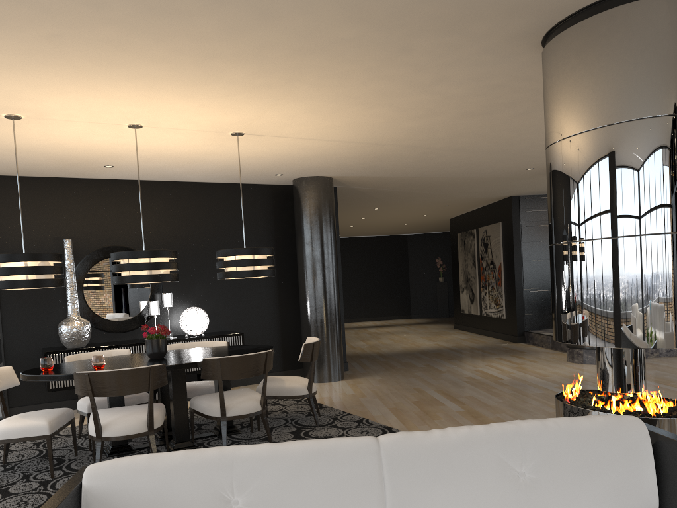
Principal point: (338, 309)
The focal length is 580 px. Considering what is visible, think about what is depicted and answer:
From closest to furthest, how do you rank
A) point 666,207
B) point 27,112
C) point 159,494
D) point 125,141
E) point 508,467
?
point 159,494 → point 508,467 → point 666,207 → point 27,112 → point 125,141

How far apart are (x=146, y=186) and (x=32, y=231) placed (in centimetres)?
141

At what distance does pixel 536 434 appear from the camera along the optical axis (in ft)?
6.60

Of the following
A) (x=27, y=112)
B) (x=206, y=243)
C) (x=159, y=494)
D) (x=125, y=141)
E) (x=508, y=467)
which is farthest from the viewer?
(x=206, y=243)

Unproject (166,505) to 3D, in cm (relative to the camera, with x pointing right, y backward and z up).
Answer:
(-54, -183, -61)

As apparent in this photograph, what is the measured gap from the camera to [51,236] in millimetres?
6770

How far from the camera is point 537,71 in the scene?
4.12 meters

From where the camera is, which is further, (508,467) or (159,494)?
(508,467)

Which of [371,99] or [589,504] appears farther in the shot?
[371,99]

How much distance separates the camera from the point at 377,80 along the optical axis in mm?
4119

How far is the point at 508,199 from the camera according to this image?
10.9 m

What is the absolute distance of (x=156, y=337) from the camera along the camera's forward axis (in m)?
4.97

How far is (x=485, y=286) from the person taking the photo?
12241 millimetres

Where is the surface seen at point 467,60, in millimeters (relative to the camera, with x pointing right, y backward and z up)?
(845, -3834, 1638)

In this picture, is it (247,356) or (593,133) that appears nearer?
(593,133)

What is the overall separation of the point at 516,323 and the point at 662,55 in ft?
27.2

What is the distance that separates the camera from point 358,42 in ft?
11.3

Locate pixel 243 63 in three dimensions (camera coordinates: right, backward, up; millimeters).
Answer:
(-596, -3665, 1549)

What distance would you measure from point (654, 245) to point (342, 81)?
7.59 feet

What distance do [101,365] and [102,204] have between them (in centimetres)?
326

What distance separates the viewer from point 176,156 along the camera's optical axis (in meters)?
6.10

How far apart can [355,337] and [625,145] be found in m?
10.9

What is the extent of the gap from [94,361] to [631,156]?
3.84 metres
